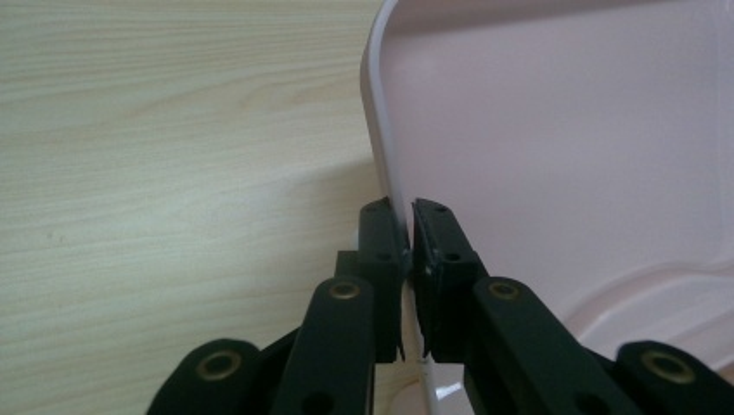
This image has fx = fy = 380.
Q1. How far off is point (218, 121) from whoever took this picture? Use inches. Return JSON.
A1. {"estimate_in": 9.4}

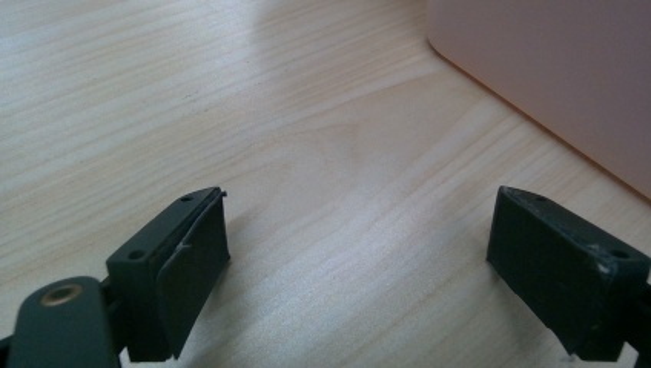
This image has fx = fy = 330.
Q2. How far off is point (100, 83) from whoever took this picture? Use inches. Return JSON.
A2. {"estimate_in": 5.3}

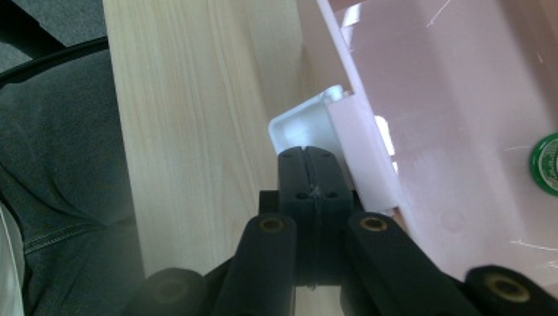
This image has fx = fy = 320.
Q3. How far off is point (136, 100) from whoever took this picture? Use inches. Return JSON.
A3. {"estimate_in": 9.1}

